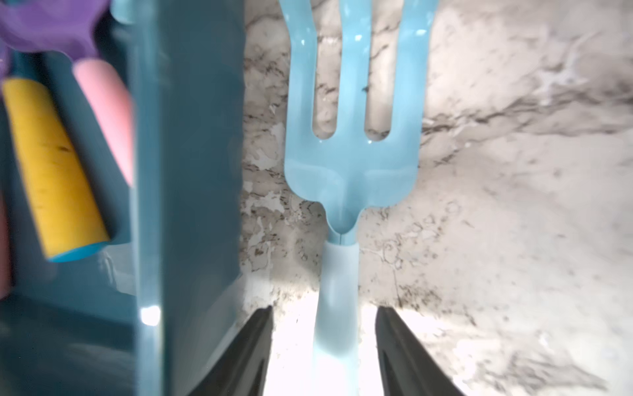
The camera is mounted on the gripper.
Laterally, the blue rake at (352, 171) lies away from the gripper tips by 0.6 in right.
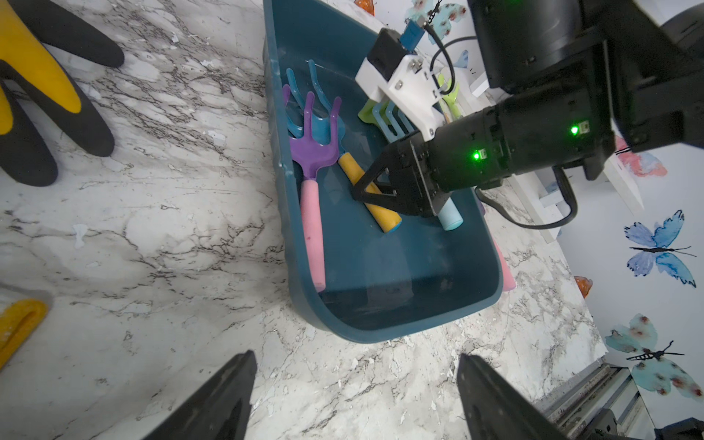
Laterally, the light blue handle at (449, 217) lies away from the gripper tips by 4.7 in right.
